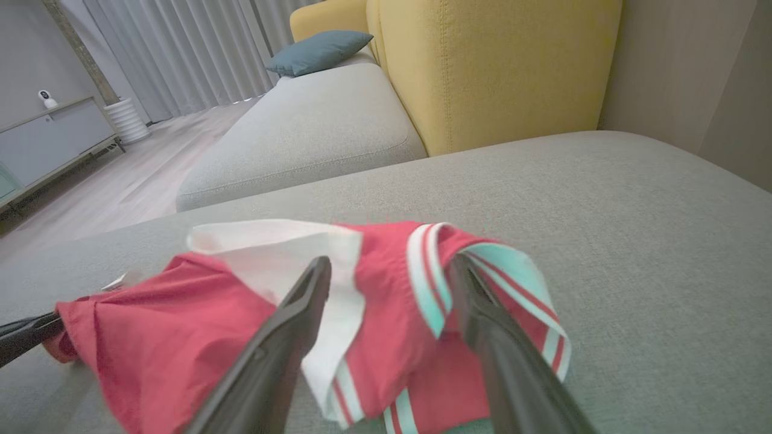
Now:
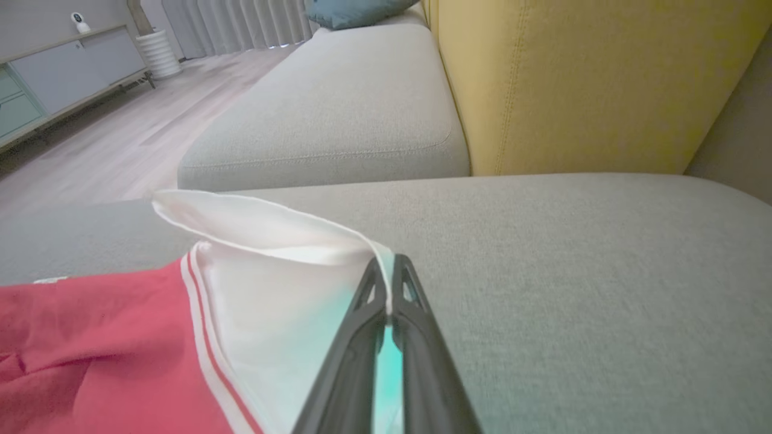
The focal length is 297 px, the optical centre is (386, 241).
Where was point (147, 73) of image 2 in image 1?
[116, 139]
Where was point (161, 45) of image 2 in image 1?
[128, 112]
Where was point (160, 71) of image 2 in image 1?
[129, 136]
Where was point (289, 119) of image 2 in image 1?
[271, 143]
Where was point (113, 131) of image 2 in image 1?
[89, 195]
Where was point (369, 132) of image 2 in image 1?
[341, 143]
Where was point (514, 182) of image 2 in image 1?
[459, 153]
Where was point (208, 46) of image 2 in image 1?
[173, 108]
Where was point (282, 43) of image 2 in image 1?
[245, 98]
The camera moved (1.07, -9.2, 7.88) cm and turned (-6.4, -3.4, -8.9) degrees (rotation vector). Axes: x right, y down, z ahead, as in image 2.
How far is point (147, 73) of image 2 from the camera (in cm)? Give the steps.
Match in image 1: (116, 139)
Lens distortion: too large to triangulate
Estimated depth: about 246.0 cm
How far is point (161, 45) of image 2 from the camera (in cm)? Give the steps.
Match in image 1: (128, 112)
Lens distortion: too large to triangulate
Estimated depth: about 256.5 cm
